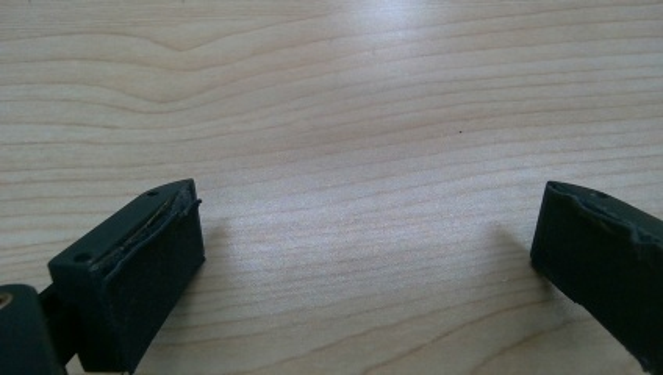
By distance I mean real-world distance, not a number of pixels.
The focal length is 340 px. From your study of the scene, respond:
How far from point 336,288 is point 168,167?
6.6 centimetres

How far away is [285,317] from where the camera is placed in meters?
0.092

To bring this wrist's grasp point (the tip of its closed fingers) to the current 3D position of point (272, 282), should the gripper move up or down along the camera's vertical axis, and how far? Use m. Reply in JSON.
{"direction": "down", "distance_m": 0.025}

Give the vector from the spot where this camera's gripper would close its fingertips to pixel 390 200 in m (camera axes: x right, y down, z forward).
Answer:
(0.008, 0.002, -0.007)

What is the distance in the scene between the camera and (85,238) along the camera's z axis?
0.061 meters

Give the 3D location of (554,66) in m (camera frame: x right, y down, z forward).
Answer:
(0.083, -0.045, 0.125)

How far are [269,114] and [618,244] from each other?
0.325 feet

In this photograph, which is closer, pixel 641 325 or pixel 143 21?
pixel 641 325

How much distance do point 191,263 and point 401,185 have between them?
0.064 metres

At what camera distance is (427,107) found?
4.65 inches

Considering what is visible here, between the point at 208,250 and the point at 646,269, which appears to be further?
the point at 208,250

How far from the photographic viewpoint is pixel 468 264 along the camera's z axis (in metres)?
0.097

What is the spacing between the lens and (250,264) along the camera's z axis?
0.097m

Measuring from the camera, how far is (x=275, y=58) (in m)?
0.127

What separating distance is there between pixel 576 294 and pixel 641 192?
57 mm

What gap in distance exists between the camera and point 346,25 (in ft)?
0.439

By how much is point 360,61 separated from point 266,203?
0.211 ft

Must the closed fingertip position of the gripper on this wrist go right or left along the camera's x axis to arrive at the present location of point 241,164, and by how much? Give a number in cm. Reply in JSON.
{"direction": "left", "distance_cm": 3.9}

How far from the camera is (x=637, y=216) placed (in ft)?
0.210

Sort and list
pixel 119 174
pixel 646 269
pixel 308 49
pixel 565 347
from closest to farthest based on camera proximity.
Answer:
pixel 646 269 → pixel 565 347 → pixel 119 174 → pixel 308 49

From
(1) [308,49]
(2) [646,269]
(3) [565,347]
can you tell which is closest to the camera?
(2) [646,269]

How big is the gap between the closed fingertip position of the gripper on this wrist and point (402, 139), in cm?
2.3

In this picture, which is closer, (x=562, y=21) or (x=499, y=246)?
(x=499, y=246)

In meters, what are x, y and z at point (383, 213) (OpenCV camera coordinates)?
(0.016, 0.008, 0.103)

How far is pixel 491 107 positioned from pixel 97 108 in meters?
0.138

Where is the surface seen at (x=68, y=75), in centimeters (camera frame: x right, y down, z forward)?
(-9.8, -4.2, 12.5)

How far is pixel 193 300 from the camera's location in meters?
0.093
